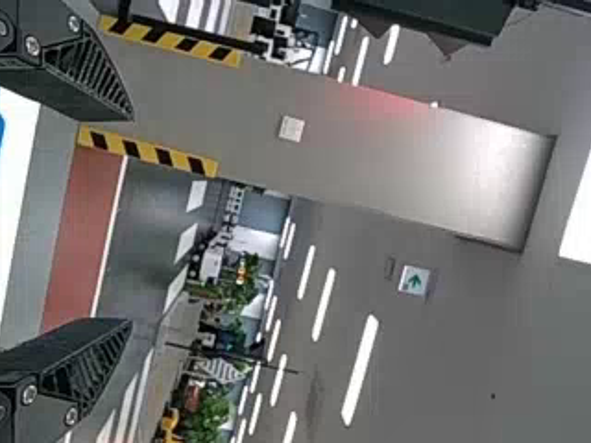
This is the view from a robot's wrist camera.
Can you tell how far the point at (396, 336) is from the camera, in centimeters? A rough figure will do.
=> Approximately 393 centimeters.
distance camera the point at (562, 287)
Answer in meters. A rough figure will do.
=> Approximately 2.13 meters.
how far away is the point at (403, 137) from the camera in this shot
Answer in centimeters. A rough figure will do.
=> Approximately 234 centimeters.
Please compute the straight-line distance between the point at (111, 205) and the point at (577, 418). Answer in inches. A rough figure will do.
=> Approximately 125 inches.
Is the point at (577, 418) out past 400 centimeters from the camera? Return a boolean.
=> False
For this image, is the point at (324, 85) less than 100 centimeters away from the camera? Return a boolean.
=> False
